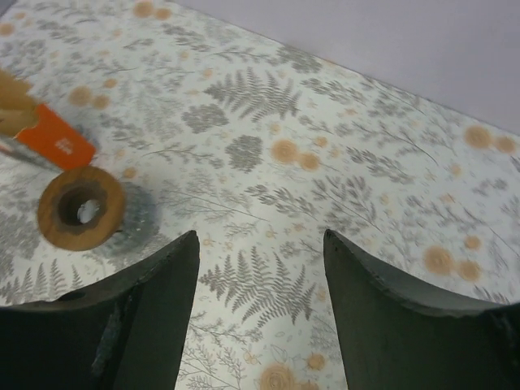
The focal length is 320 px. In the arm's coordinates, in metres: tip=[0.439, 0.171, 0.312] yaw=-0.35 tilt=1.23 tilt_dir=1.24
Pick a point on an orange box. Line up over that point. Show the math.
Orange box: pixel (36, 137)
Where the gripper would land: (273, 290)
Error right in the image ≈ -0.283 m
Error up in the image ≈ 0.172 m
Image right, in the arm's axes = (cos(yaw), sin(yaw)) = (cos(-0.35), sin(-0.35)) = (0.939, -0.343)
Image up, in the arm's axes = (-sin(yaw), cos(yaw)) = (0.343, 0.939)
Move = error right * image right + error up * image up = -0.283 * (0.939, -0.343) + 0.172 * (0.343, 0.939) = (-0.207, 0.259) m
New position = tip + move = (0.439, 0.171) + (-0.207, 0.259) = (0.232, 0.430) m
Length of the move = sqrt((-0.207)^2 + 0.259^2) = 0.332 m
Lined up to begin with (within 0.02 m)? 0.332 >= 0.02, so no
